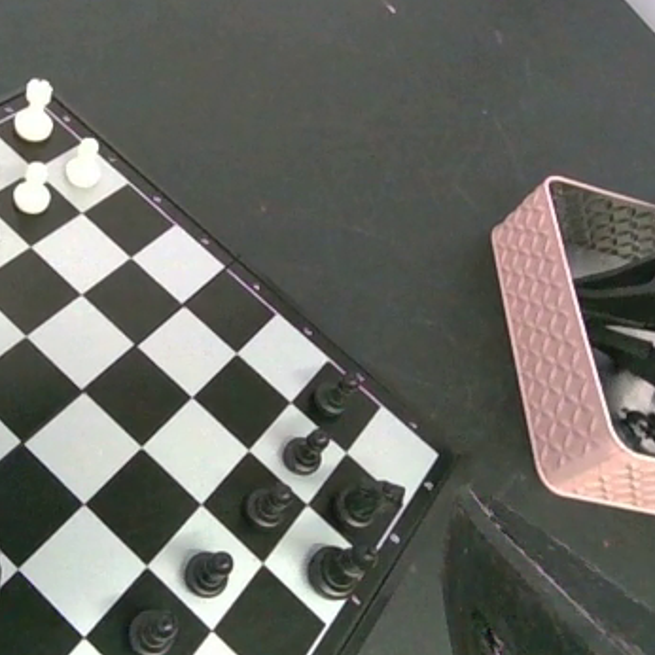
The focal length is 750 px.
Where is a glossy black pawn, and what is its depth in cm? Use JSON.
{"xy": [154, 629], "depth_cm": 24.1}
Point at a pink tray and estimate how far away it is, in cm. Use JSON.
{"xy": [553, 373], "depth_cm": 36.5}
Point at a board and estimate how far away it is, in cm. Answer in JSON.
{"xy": [99, 368], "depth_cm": 30.0}
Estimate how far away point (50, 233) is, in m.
0.33
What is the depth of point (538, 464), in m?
0.36
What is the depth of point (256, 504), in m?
0.28
